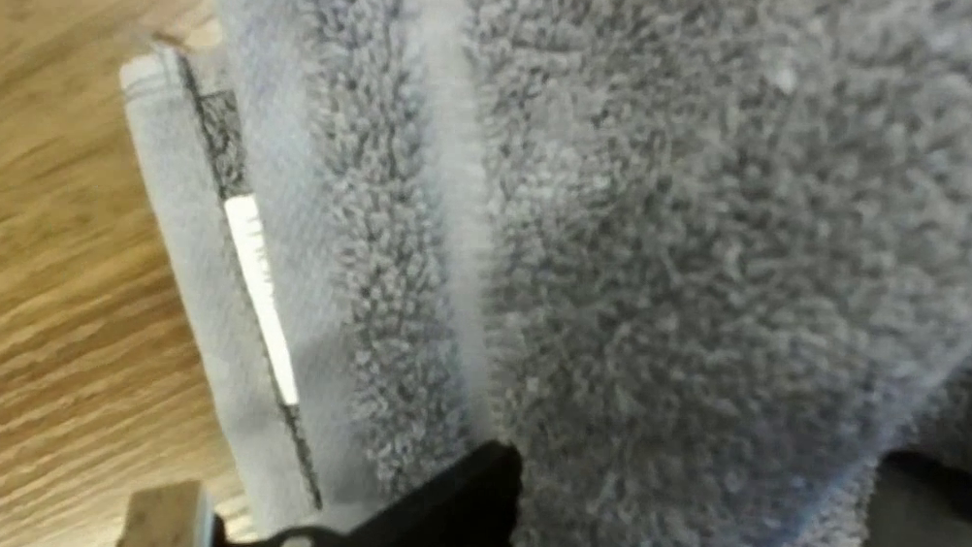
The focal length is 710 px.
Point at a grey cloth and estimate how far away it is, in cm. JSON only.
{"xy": [179, 96], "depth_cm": 13.2}
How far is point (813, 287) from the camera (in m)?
0.115
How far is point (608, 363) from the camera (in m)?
0.128
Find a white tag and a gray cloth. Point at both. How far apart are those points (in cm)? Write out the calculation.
White tag: at (240, 205), depth: about 13.6 cm
Gray cloth: at (714, 234), depth: about 11.7 cm
Offset across the image: about 8.7 cm
Depth offset = 13.6 - 11.7 = 1.9 cm
Distance = sqrt(offset across the image^2 + depth offset^2) = sqrt(8.7^2 + 1.9^2) = 8.9 cm
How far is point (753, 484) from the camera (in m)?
0.128
